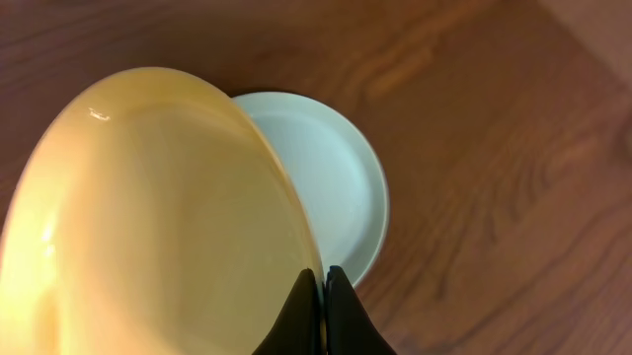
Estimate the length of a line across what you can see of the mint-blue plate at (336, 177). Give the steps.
Real size ≈ 16.0 cm
Edges: (287, 93), (374, 258)
Apparent size = √((374 − 287)² + (258 − 93)²) = 187 px
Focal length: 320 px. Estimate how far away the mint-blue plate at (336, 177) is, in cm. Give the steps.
Depth = focal length × real size ÷ apparent size = 320 × 16.0 ÷ 187 = 27.4 cm
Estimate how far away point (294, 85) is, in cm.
31.9
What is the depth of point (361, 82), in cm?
33.0
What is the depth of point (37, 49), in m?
0.297
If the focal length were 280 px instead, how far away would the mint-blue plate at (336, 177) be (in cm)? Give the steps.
Depth = focal length × real size ÷ apparent size = 280 × 16.0 ÷ 187 = 24.0 cm
